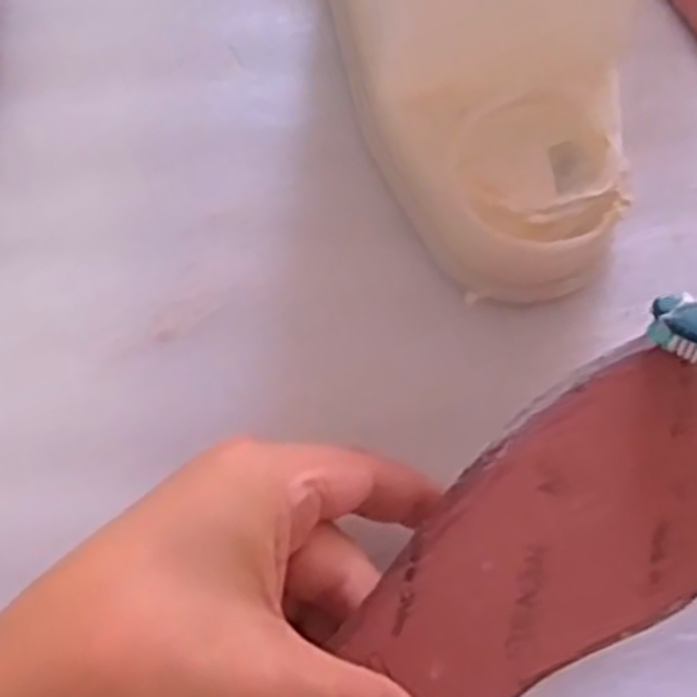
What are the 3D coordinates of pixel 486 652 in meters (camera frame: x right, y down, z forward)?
(0.042, 0.091, 0.284)

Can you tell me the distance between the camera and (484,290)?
356 millimetres

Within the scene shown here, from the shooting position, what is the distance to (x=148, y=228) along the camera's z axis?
0.363m

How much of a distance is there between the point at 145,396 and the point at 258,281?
0.206ft

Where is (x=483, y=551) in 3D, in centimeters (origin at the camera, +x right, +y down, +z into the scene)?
(4.2, 6.2, 28.8)

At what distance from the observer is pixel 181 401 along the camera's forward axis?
336mm

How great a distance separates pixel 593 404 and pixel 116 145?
225 millimetres

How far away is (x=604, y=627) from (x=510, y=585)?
1.23 inches

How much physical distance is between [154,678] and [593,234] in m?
0.209

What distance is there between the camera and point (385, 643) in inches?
11.19

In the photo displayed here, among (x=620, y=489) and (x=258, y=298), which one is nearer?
(x=620, y=489)

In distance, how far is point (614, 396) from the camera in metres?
0.296

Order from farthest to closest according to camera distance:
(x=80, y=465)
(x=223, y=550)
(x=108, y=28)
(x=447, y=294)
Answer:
(x=108, y=28), (x=447, y=294), (x=80, y=465), (x=223, y=550)

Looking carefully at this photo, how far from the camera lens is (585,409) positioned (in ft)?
0.966

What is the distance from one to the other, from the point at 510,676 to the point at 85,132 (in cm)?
27.0

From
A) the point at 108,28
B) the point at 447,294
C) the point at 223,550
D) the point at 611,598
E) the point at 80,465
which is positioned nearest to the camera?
the point at 223,550

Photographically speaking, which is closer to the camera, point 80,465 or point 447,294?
point 80,465

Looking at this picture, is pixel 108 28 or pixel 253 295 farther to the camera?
pixel 108 28

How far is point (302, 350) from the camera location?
1.147 feet

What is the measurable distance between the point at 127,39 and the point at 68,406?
17.5cm

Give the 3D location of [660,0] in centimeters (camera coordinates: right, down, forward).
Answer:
(14.9, -16.6, 41.1)

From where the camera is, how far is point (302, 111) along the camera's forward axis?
0.380 meters

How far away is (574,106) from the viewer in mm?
336
